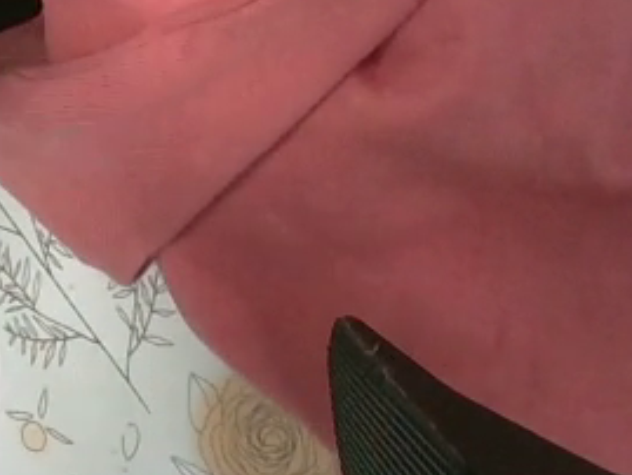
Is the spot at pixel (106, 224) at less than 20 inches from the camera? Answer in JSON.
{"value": true}
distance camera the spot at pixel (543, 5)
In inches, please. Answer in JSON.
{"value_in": 6.8}
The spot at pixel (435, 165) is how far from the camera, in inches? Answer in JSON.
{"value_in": 7.1}
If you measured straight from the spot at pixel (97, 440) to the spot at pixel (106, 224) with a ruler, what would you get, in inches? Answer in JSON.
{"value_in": 3.6}
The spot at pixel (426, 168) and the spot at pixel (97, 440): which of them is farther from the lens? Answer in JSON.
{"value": "spot at pixel (97, 440)"}
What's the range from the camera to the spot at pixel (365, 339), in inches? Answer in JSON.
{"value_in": 5.3}
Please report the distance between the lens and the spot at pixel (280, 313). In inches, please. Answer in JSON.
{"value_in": 7.9}
